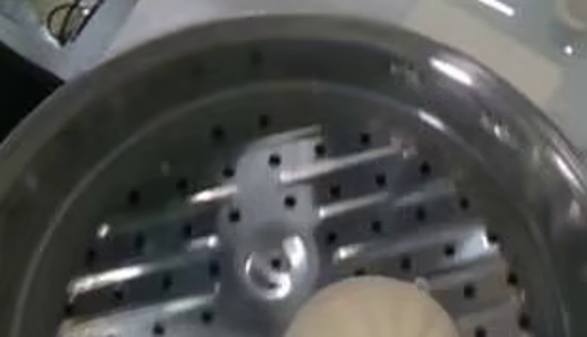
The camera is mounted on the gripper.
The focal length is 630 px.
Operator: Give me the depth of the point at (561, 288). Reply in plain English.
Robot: Looking through the camera, the point at (561, 288) is about 11.3 inches away.
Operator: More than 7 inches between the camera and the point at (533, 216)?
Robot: yes
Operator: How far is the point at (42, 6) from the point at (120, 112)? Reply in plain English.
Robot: From the point at (42, 6) to the point at (120, 112) it is 37.1 inches.
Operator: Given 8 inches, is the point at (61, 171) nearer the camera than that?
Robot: no
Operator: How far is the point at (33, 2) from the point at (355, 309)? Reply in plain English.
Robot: Between the point at (33, 2) and the point at (355, 309), the distance is 42.5 inches.
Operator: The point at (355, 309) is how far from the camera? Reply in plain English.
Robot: From the lens, the point at (355, 309) is about 9.1 inches away.
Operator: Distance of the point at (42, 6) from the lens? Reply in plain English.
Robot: Looking through the camera, the point at (42, 6) is about 45.3 inches away.
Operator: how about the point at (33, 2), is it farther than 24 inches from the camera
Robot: yes
